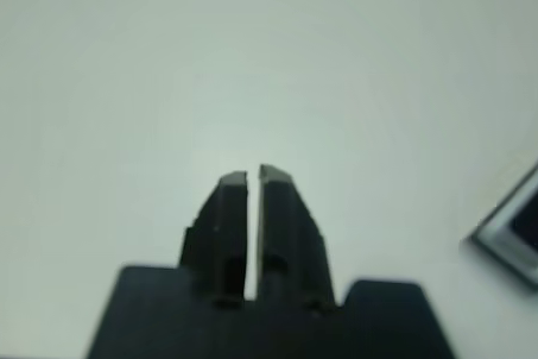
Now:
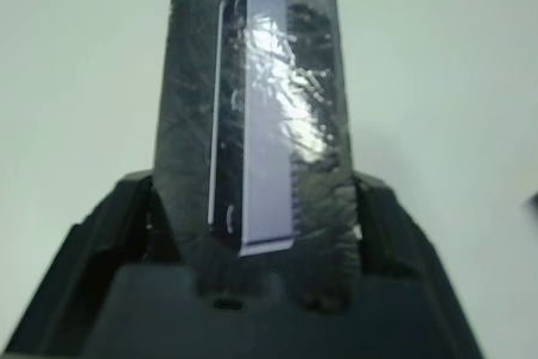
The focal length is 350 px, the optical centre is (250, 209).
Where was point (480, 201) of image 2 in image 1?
[430, 246]
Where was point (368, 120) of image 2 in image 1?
[335, 199]
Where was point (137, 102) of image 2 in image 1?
[152, 227]
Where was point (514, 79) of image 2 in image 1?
[432, 137]
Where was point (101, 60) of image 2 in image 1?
[111, 195]
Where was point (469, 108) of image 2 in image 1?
[405, 171]
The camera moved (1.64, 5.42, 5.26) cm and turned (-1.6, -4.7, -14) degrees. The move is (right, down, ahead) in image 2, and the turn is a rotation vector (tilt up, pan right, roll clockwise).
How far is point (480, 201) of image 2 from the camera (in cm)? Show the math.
Same point in image 1: (430, 246)
Lens distortion: small
With the camera's turn undone = (430, 246) rotated by (1.6, 4.7, 14) degrees = (453, 285)
Disparity in y = 285 - 201 = 84 px
Pixels from centre = 285 - 209 = 76 px
Depth = (focal length * move down - pixels from centre * move ahead) / disparity = (350 * 5.42 - 76 * 5.26) / 84 = (1897 - 399.76) / 84 = 1497.24 / 84 = 17.8 cm
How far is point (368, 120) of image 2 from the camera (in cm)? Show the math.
Same point in image 1: (335, 199)
Lens distortion: small
With the camera's turn undone = (335, 199) rotated by (1.6, 4.7, 14) degrees = (367, 214)
Disparity in y = 214 - 120 = 94 px
Pixels from centre = 214 - 209 = 5 px
Depth = (focal length * move down - pixels from centre * move ahead) / disparity = (350 * 5.42 - 5 * 5.26) / 94 = (1897 - 26.3) / 94 = 1870.7 / 94 = 19.9 cm
